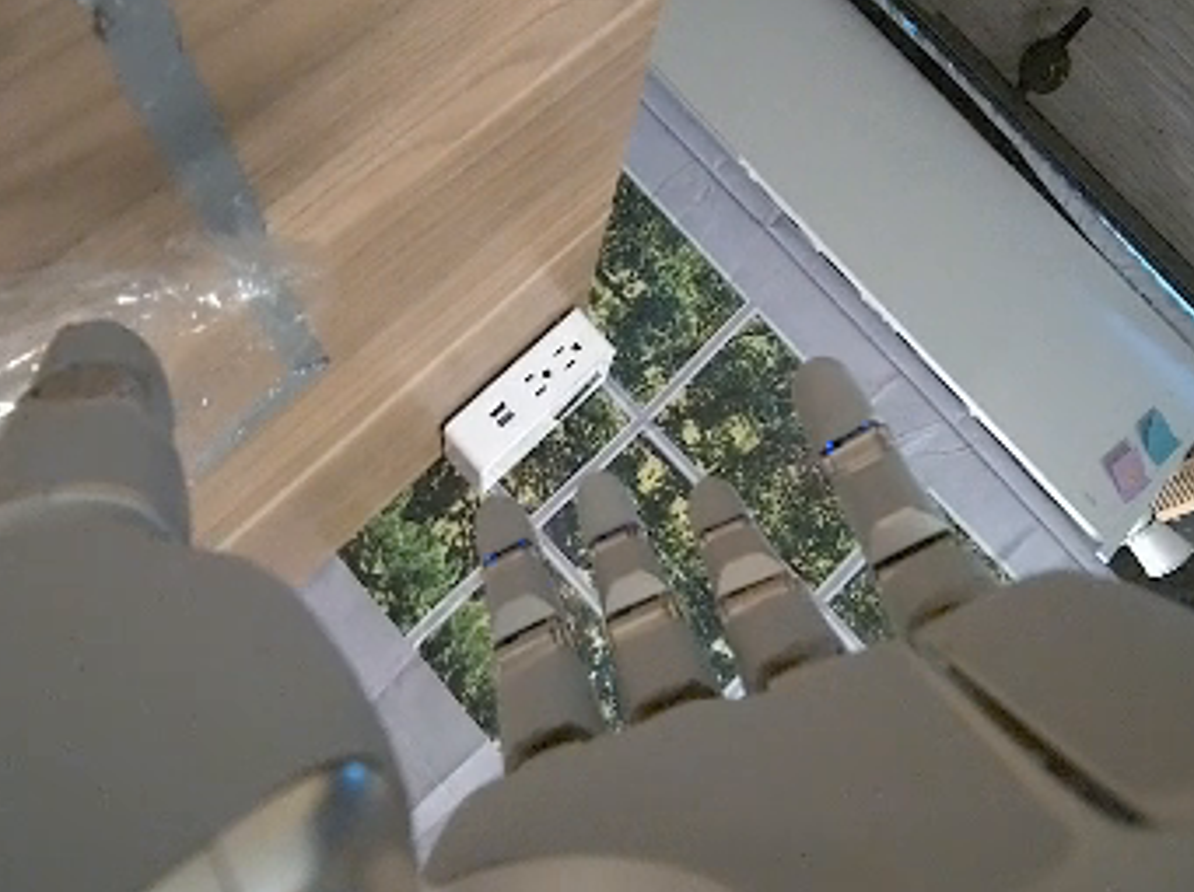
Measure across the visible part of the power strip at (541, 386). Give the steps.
Physical size ≈ 14.3 cm
Edges: (455, 468), (598, 334)
Size in pixels = √((598 - 455)² + (468 - 334)²) = 196 px
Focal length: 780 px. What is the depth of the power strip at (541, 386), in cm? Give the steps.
Depth = focal length · physical size / size in pixels = 780 · 14.3 / 196 = 56.9 cm
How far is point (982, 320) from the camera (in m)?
1.496
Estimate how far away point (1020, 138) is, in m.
1.511
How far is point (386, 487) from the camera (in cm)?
58.2
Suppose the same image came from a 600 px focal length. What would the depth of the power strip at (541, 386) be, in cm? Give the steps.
Depth = focal length · physical size / size in pixels = 600 · 14.3 / 196 = 43.8 cm
